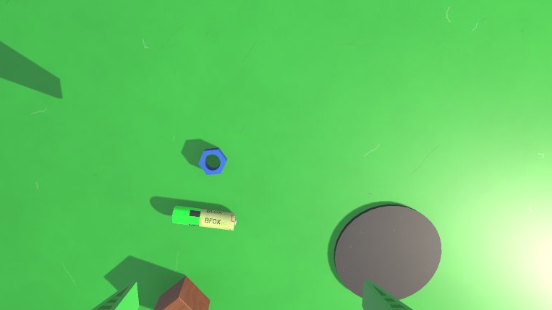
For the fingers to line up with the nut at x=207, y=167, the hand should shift 3.3 cm left.
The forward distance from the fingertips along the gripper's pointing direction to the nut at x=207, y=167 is 12.0 cm.
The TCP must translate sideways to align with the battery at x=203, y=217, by 3.6 cm left.
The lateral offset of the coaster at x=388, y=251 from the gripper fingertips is 11.8 cm right.
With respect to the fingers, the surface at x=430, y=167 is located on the right.
